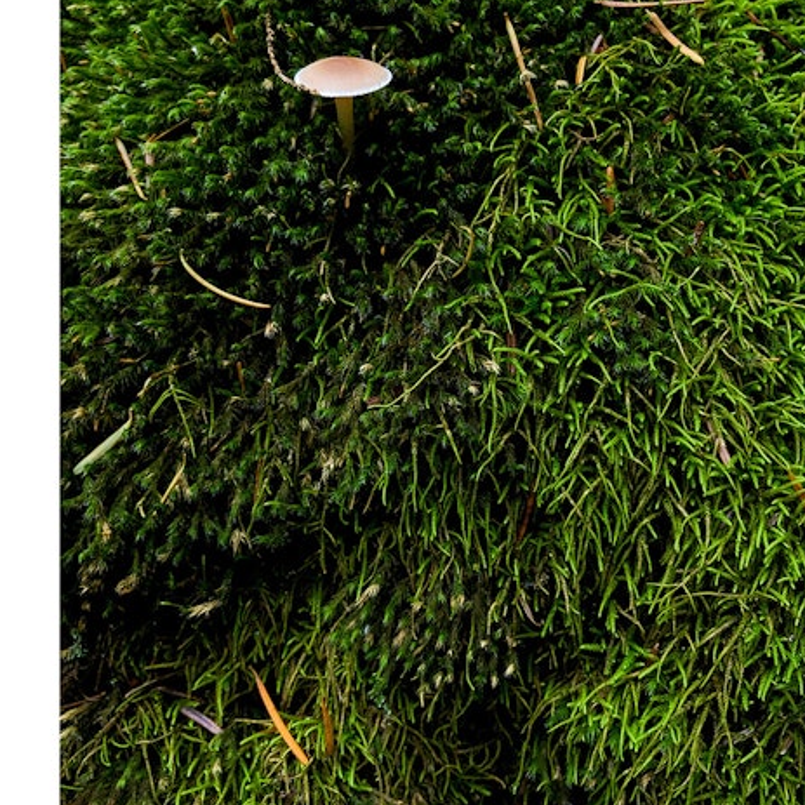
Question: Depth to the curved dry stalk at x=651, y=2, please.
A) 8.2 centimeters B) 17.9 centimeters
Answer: B

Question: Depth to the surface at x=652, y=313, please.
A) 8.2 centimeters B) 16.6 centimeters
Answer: B

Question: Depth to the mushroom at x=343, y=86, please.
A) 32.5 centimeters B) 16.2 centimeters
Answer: B

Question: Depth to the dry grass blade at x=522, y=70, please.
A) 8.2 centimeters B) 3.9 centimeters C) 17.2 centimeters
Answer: C

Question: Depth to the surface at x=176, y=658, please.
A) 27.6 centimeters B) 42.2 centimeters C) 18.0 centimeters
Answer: C

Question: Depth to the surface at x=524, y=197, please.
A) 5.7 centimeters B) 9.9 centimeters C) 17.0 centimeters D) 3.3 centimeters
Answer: C

